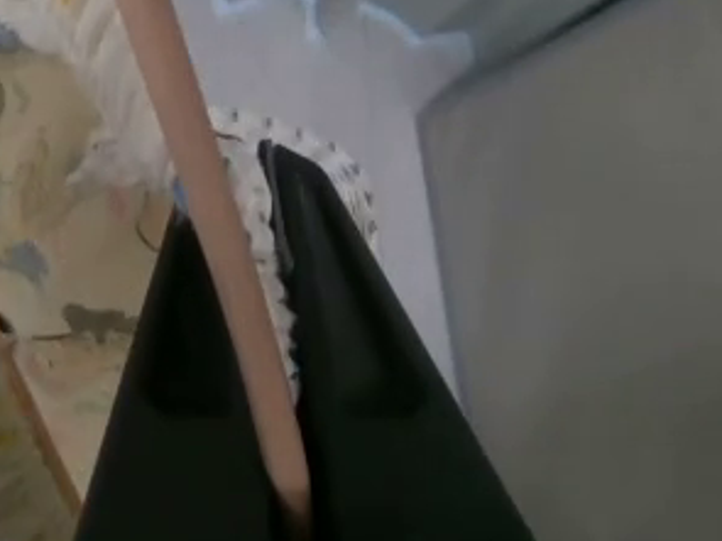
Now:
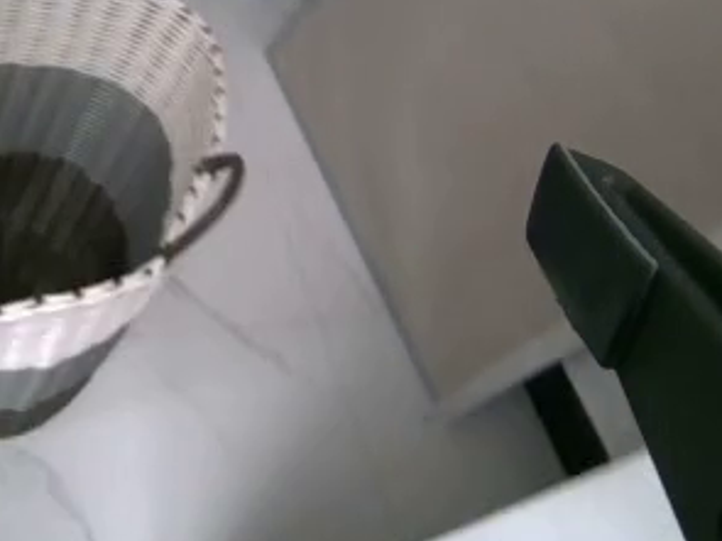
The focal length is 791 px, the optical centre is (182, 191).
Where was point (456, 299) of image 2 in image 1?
[539, 463]
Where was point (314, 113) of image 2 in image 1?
[450, 201]
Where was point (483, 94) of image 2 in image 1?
[642, 274]
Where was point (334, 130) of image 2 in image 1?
[465, 229]
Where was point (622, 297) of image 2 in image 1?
on the gripper
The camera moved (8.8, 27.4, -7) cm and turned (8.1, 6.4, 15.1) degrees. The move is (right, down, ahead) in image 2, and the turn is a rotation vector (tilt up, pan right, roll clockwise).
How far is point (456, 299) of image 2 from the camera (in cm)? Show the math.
Match in image 1: (539, 463)
Lens distortion: small
Without the rotation = (539, 463) rotated by (-8.1, -6.4, -15.1) degrees = (525, 483)
Shift in y = 483 - 299 = 184 px
Pixels from centre = 483 - 191 = 292 px
Depth = (focal length * move down - pixels from centre * move ahead) / shift = (791 * 27.4 - 292 * (-7)) / 184 = (21673.4 - (-2044)) / 184 = 23717.4 / 184 = 128.9 cm
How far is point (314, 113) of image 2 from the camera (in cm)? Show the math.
Match in image 1: (450, 201)
Lens distortion: small
Without the rotation = (450, 201) rotated by (-8.1, -6.4, -15.1) degrees = (365, 253)
Shift in y = 253 - 113 = 140 px
Pixels from centre = 253 - 191 = 62 px
Depth = (focal length * move down - pixels from centre * move ahead) / shift = (791 * 27.4 - 62 * (-7)) / 140 = (21673.4 - (-434)) / 140 = 22107.4 / 140 = 157.9 cm
